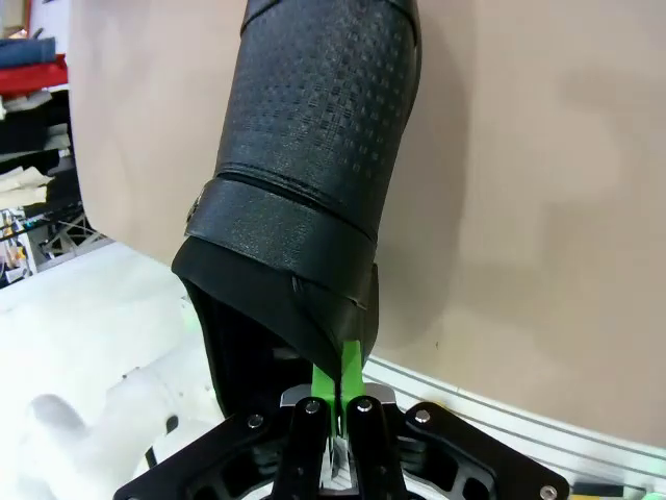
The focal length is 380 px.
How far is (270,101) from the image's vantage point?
0.12 m

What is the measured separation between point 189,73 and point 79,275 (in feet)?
4.78

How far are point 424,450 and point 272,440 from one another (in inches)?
1.66

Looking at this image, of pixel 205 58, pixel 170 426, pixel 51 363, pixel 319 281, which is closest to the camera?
pixel 319 281

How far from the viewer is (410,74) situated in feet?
0.41

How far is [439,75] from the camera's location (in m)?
0.18

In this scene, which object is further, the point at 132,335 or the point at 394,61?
the point at 132,335

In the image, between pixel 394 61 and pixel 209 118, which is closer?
pixel 394 61

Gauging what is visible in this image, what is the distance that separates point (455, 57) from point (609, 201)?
0.11 meters

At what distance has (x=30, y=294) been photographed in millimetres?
1187

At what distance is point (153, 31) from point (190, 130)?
0.399 ft

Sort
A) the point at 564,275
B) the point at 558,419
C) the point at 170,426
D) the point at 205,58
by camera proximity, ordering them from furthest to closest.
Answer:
the point at 170,426 > the point at 205,58 > the point at 558,419 > the point at 564,275

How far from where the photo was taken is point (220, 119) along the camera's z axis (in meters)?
0.28

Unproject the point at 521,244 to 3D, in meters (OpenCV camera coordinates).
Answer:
(0.100, -0.006, 0.183)

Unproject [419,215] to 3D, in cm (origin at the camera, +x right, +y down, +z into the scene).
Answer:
(5.0, -2.4, 21.3)

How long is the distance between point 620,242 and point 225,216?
0.18 m

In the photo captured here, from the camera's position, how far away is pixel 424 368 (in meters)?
0.25

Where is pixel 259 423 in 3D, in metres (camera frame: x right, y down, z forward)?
(-0.021, 0.047, 0.097)

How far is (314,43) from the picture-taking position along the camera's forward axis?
0.370ft

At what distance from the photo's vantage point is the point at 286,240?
109mm

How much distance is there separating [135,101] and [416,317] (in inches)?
14.00

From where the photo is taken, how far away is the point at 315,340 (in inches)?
4.58

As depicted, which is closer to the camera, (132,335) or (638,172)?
(638,172)
